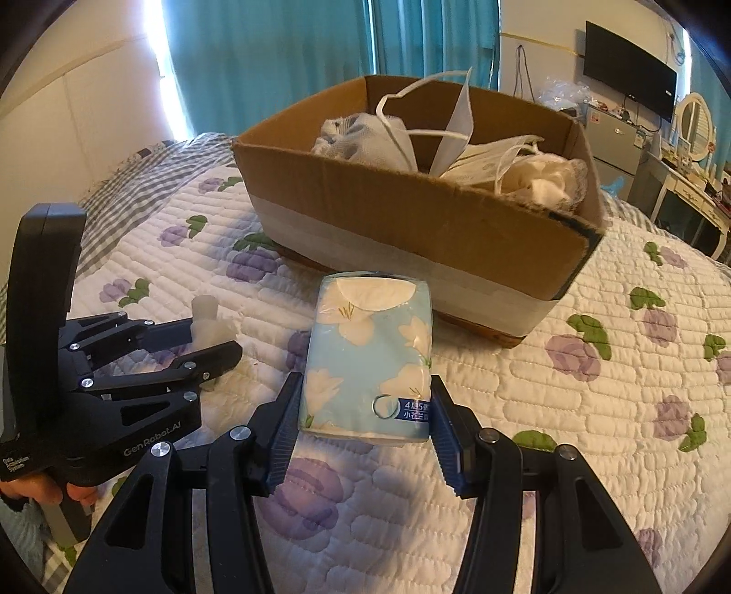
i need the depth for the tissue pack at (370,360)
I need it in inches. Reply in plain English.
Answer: The tissue pack at (370,360) lies at roughly 4.2 inches from the camera.
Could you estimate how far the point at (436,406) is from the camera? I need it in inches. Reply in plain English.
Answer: The estimated depth of the point at (436,406) from the camera is 3.7 inches.
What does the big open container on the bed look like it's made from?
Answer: It looks like it's made of brown cardboard.
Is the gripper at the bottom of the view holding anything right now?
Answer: Yes, it's holding a light blue pack with a pale floral print between its two jaws.
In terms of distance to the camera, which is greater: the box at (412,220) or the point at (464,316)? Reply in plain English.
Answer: Checking the box at (412,220) against the point at (464,316), the farther from the camera turns out to be the point at (464,316).
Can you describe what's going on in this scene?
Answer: A bedroom is seen from behind a black gripper, with a quilt covered in purple flowers and green leaves spread over the bed. An open container of pale items sits on the quilt, and a second black gripper is being held at the left. Blue curtains, a dark wall-mounted screen and a white table with a mirror are in the background.
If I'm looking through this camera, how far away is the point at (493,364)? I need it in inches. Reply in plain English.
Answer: The camera is separated from the point at (493,364) by 6.5 inches.
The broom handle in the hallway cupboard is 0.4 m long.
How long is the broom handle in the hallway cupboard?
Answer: 0.4 m
